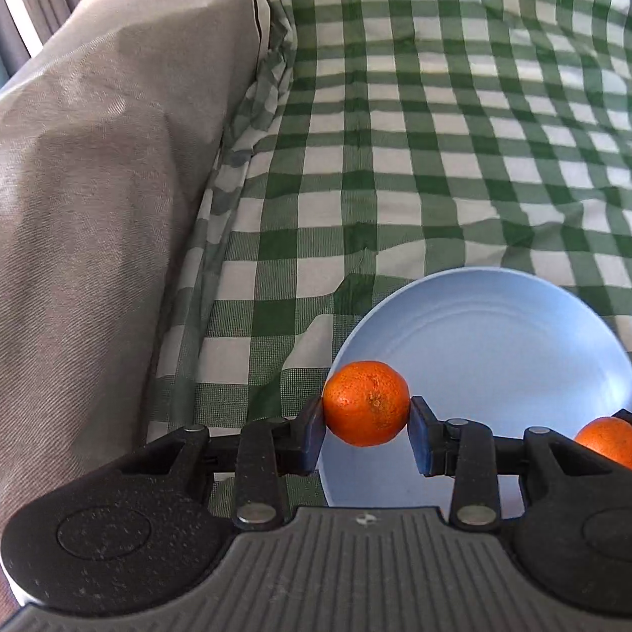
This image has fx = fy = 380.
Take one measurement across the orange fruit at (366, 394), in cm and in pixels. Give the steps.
Physical size ≈ 3.3 cm
Edge pixels: (366, 361), (366, 446)
Apparent size = 446 − 361 = 85 px
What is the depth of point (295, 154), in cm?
29.9
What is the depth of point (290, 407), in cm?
19.7
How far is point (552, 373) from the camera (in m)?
0.21
